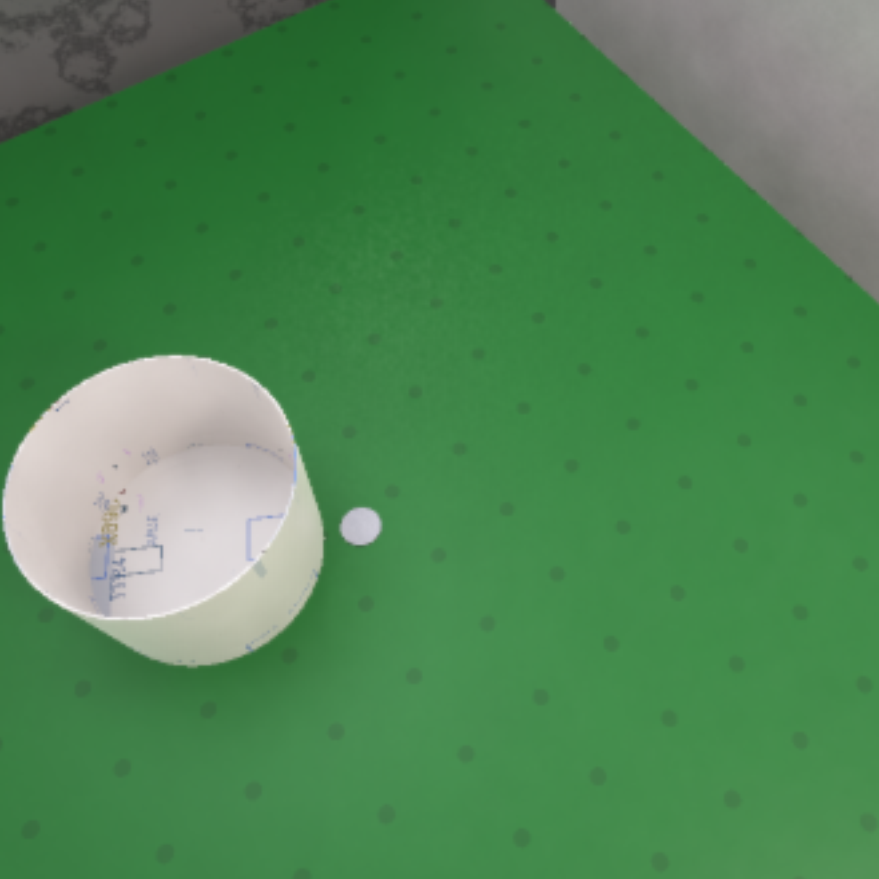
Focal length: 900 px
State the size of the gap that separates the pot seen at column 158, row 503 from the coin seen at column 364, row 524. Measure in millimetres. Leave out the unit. 11
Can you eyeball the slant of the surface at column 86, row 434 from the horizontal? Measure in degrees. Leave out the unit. 88
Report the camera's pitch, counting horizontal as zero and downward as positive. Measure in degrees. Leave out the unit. 64
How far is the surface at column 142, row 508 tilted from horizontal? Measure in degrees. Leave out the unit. 0
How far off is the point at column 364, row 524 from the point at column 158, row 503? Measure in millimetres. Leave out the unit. 128
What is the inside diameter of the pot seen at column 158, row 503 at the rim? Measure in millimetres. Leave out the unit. 143
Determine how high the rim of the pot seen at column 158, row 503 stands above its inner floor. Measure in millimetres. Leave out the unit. 102
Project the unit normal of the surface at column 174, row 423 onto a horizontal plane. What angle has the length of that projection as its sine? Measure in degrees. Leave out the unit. 88
